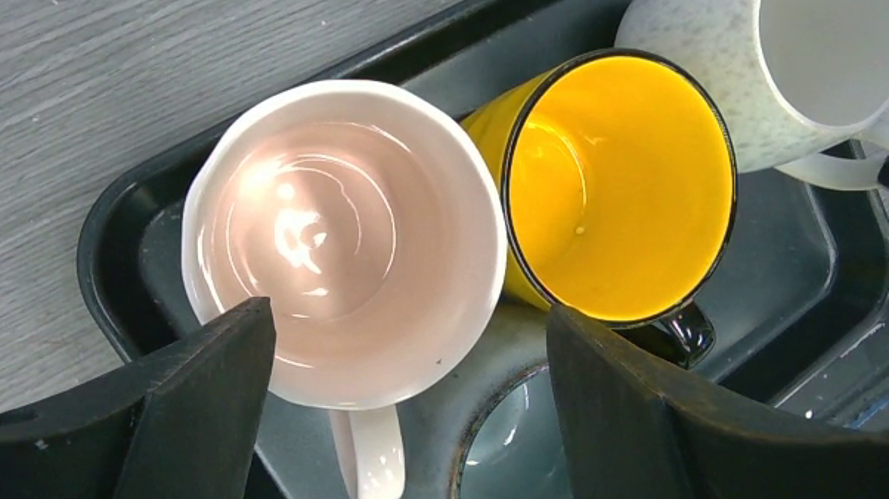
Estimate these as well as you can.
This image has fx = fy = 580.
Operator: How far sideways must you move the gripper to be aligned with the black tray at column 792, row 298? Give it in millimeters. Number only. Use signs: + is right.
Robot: 209
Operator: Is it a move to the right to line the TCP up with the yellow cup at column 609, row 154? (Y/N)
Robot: Y
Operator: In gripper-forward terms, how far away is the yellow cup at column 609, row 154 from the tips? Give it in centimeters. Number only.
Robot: 10.4
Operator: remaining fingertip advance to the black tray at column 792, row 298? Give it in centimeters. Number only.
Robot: 9.7
